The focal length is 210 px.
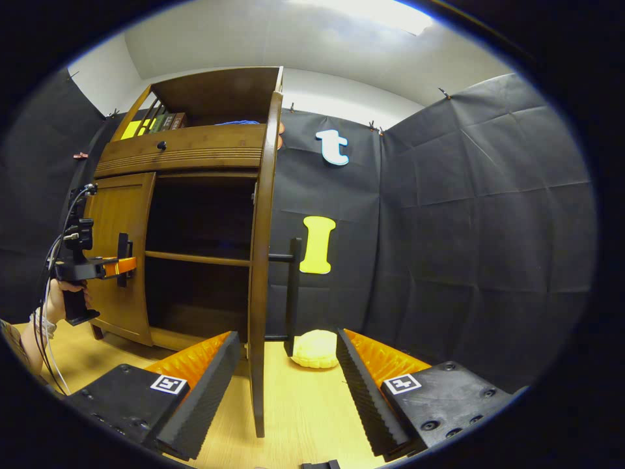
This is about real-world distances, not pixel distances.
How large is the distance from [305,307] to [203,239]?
0.664 meters

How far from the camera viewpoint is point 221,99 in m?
0.700

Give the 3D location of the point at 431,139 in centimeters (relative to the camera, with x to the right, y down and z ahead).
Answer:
(60.9, -53.3, 81.6)

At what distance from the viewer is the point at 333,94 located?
4.343 feet

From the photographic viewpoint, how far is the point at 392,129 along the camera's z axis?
110.4 centimetres

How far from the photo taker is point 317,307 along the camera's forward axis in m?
1.061

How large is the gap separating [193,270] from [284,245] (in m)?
0.466

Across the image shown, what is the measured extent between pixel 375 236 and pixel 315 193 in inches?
17.06

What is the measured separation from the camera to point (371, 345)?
11.3 centimetres

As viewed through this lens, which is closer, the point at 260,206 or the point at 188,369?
the point at 188,369

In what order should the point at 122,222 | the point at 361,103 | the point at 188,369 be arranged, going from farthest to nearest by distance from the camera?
1. the point at 361,103
2. the point at 122,222
3. the point at 188,369

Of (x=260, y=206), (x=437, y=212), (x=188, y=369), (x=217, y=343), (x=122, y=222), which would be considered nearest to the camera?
(x=188, y=369)

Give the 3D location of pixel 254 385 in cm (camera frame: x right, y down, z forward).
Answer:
(-5.3, 17.5, 15.3)

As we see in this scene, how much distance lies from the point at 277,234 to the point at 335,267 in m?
0.363

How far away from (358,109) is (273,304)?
5.393 ft

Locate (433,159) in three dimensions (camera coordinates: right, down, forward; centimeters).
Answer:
(58.5, -40.0, 81.2)

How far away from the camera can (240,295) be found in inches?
29.74

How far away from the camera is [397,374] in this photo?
76 mm

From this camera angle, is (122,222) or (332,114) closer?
(122,222)

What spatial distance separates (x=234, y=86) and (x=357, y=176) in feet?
2.781

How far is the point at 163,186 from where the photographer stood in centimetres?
48.8

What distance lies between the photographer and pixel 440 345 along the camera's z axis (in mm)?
615

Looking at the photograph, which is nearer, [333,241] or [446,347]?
[446,347]
